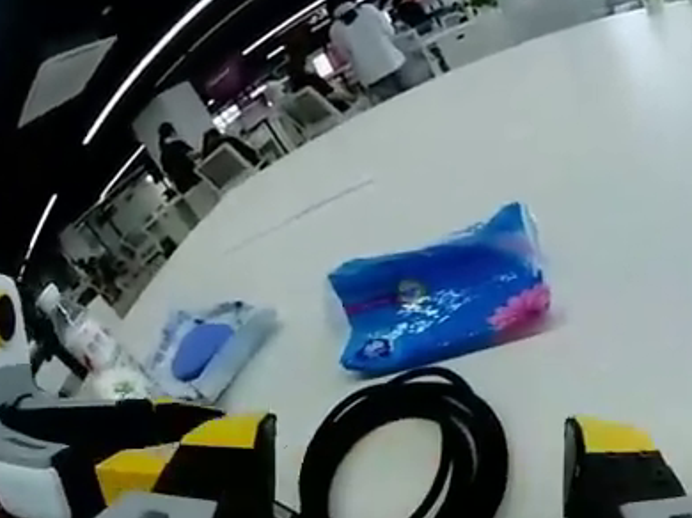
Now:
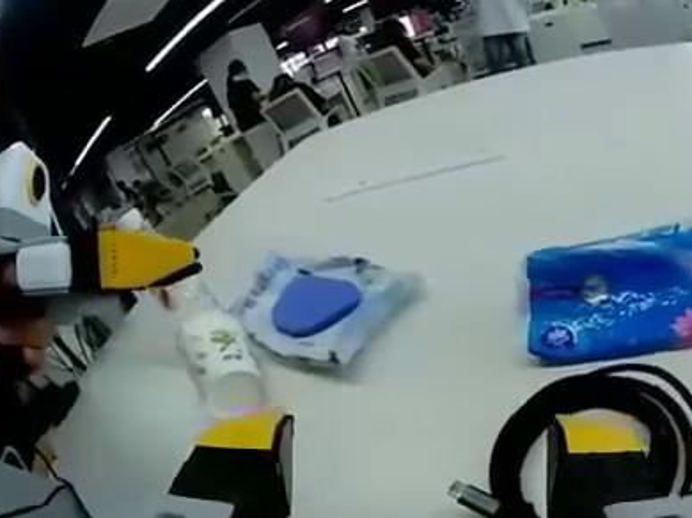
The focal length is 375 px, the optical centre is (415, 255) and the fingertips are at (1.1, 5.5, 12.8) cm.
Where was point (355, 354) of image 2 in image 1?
[223, 390]
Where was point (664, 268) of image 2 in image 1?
[482, 257]
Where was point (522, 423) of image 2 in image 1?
[329, 438]
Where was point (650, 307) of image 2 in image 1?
[469, 302]
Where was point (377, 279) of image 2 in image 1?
[245, 318]
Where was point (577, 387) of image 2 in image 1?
[384, 398]
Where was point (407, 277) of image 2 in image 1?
[264, 312]
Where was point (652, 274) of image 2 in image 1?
[469, 266]
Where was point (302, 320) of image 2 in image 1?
[189, 365]
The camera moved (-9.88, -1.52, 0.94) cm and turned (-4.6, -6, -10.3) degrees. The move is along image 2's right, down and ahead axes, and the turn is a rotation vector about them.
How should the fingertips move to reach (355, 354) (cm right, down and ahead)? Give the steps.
In image 1: (223, 390)
Lens distortion: too large to triangulate
Depth by eye ≈ 28.5 cm
Right of the camera ≈ -4.8 cm
Down from the camera ≈ 7.8 cm
Offset = (right, down, depth) - fingertips = (-4.8, 7.8, 28.5) - (1.1, 5.5, 12.8) = (-5.9, 2.3, 15.7) cm
Would closing now pinch that exact spot? no
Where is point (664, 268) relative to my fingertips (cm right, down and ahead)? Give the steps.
In image 1: (482, 257)
Lens distortion: too large to triangulate
Depth by eye ≈ 20.5 cm
Right of the camera ≈ 16.2 cm
Down from the camera ≈ 0.8 cm
Offset = (right, down, depth) - fingertips = (16.2, 0.8, 20.5) - (1.1, 5.5, 12.8) = (15.1, -4.7, 7.7) cm
Would closing now pinch that exact spot? no
